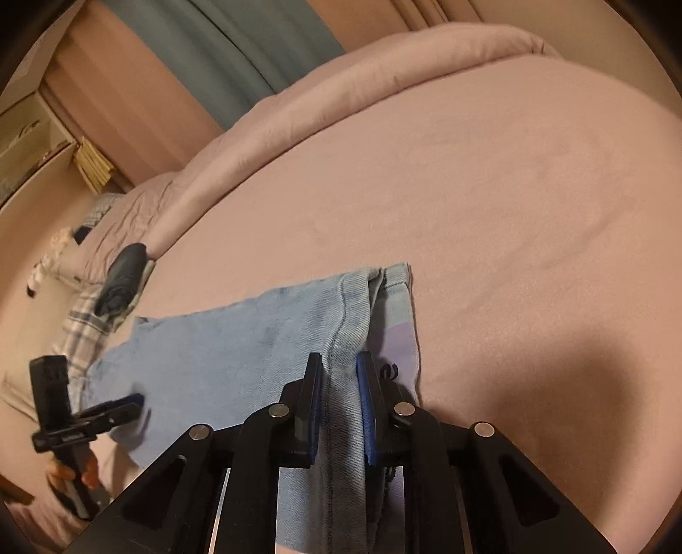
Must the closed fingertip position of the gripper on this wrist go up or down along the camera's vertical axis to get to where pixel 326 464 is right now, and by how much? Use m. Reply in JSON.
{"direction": "down", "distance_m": 0.035}

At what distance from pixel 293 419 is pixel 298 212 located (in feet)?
0.694

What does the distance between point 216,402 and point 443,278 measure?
168mm

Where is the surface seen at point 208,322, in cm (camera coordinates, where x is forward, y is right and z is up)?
(22.2, -12.4, -3.1)

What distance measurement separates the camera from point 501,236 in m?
0.116

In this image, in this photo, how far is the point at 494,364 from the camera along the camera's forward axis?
3.46 inches

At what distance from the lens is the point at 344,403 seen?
0.100m

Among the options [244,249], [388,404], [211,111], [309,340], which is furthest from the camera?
[211,111]

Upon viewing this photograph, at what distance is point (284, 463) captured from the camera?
6.3cm

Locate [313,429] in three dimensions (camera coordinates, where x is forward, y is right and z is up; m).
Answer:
(0.071, -0.008, -0.042)

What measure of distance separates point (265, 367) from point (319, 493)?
8.7 centimetres

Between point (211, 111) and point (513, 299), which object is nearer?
point (513, 299)

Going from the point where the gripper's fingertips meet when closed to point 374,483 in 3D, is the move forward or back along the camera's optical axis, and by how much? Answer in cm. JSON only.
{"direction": "back", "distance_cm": 4.7}

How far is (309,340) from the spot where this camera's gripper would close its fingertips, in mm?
21

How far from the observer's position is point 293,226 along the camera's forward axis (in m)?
0.237

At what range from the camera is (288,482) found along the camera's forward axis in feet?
0.288

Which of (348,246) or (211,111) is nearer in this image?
(348,246)

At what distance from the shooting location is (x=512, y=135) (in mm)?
148

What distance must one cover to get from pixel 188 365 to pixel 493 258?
0.811 feet

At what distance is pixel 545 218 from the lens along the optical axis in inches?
4.13

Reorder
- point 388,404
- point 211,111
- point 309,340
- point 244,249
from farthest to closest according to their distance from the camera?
point 211,111 → point 244,249 → point 309,340 → point 388,404

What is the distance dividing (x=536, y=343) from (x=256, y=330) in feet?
0.553

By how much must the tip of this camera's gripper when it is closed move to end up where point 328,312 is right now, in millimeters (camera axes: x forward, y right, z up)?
(10, -8, 24)

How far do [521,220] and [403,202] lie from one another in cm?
8.3

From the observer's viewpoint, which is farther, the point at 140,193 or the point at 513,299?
the point at 140,193

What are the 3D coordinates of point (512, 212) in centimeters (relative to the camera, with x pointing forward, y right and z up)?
(11.8, 9.6, 4.3)

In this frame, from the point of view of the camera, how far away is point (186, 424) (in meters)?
0.165
